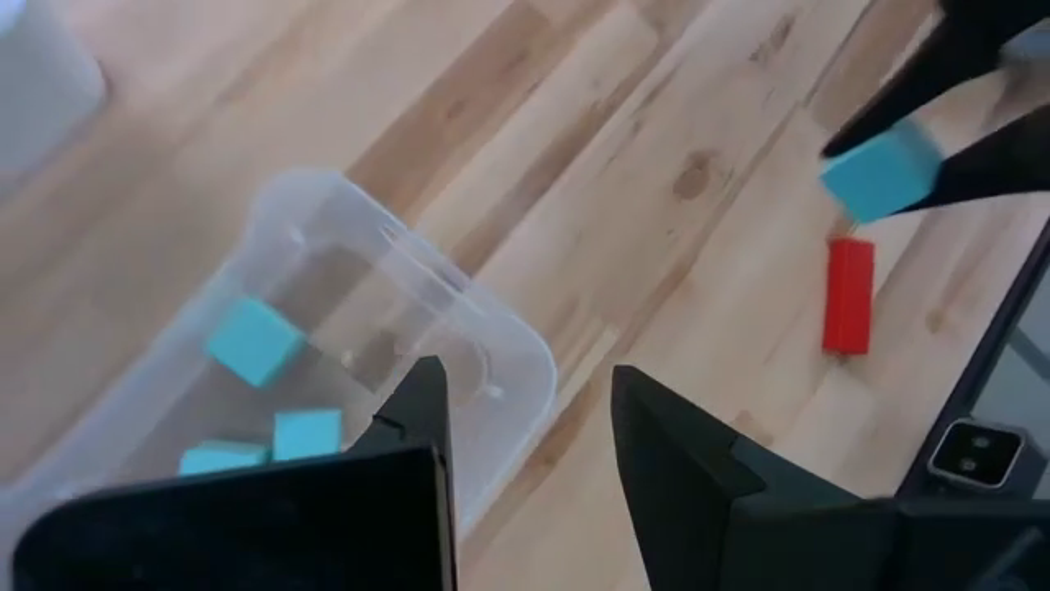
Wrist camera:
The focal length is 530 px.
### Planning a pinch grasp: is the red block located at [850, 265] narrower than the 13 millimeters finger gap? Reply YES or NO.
NO

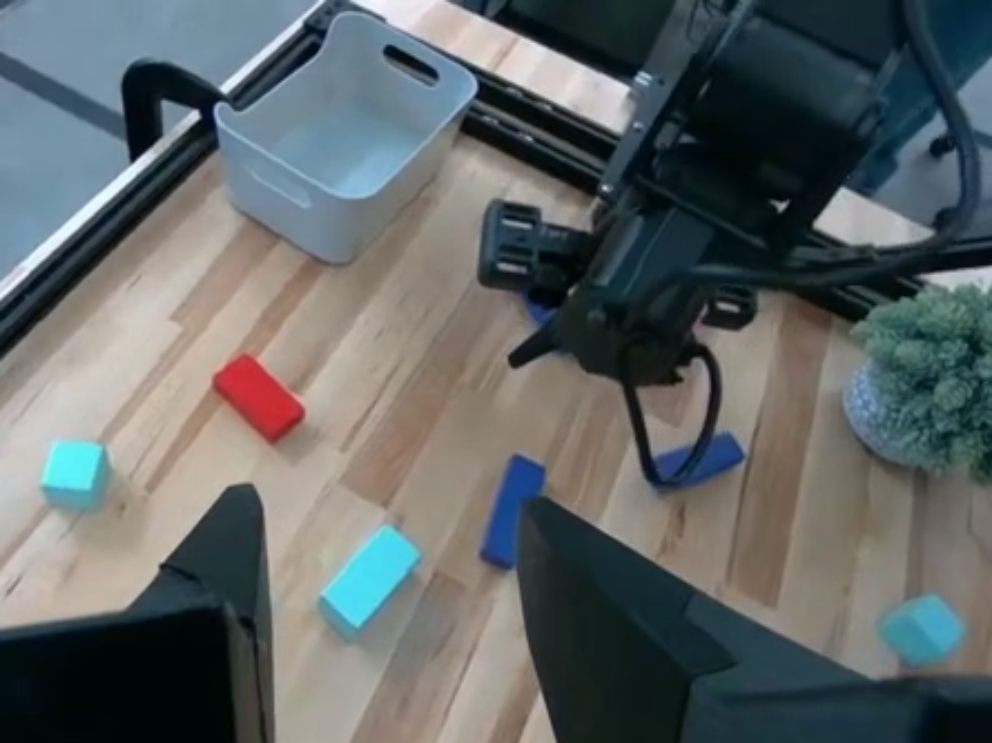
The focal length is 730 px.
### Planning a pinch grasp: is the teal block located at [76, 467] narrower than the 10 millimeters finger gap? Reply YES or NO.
NO

